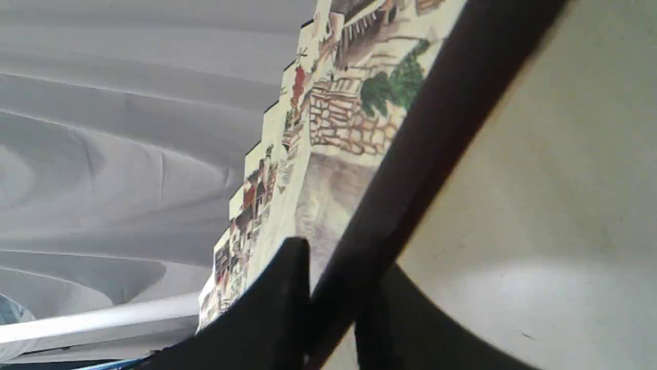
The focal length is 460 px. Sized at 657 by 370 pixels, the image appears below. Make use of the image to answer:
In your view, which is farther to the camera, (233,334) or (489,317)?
(489,317)

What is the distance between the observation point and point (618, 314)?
17.4 centimetres

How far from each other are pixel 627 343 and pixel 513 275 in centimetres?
5.5

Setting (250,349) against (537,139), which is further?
(537,139)

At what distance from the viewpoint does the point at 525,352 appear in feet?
0.692

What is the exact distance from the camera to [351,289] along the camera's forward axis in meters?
0.091

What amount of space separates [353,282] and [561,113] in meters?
0.150

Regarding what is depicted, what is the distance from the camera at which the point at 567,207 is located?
0.637 feet

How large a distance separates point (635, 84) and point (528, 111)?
4.7 cm

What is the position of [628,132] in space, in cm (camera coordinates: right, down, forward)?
(11.1, -1.4, 17.3)

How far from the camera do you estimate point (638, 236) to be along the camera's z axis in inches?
6.64

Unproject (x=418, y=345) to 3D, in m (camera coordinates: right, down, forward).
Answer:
(0.013, 0.026, 0.068)

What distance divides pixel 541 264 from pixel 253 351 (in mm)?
175

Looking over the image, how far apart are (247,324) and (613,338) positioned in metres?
0.163

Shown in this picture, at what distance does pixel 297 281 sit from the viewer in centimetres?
9.2

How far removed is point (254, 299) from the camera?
8.3cm

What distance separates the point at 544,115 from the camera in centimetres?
20.5

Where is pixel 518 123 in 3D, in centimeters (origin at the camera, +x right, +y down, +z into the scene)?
(8.8, -2.3, 21.7)

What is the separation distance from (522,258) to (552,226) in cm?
2.2

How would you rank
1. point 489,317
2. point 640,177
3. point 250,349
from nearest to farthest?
1. point 250,349
2. point 640,177
3. point 489,317

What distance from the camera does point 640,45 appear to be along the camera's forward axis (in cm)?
16.9

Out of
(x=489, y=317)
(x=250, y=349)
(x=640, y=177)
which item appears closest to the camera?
(x=250, y=349)
